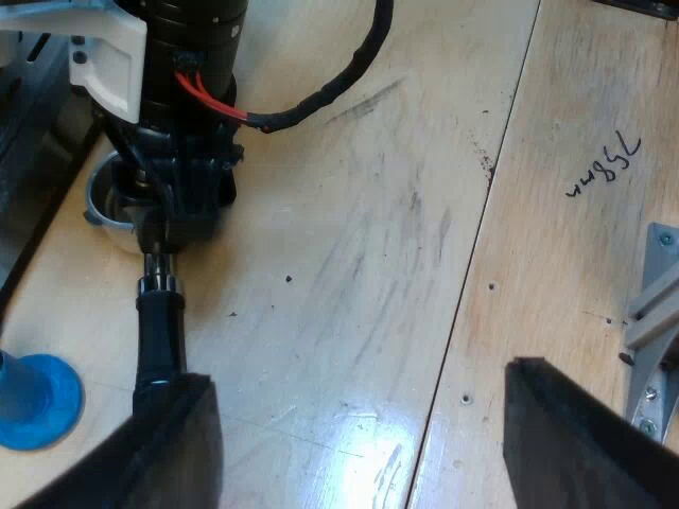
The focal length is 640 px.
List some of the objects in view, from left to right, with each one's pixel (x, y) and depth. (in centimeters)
blue plastic tamper: [40, 395]; 32.3 cm
black metal part: [47, 133]; 36.0 cm
black metal part: [181, 156]; 28.7 cm
grey metal bracket: [653, 333]; 34.2 cm

